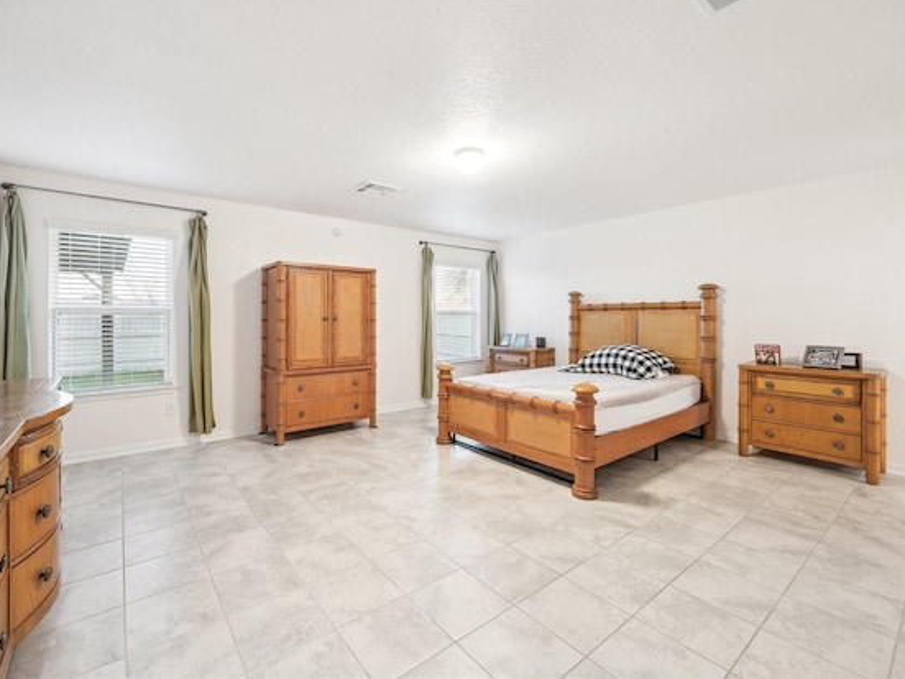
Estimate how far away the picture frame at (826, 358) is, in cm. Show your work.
Edge pixels: (803, 355), (843, 358)
Real span ≈ 32.3 cm
Span in pixels = sqrt((843 - 803)^2 + (358 - 355)^2) = 40 px
Focal length ≈ 440 px
Depth = focal length * real span / span in pixels = 440 * 32.3 / 40 = 355.3 cm
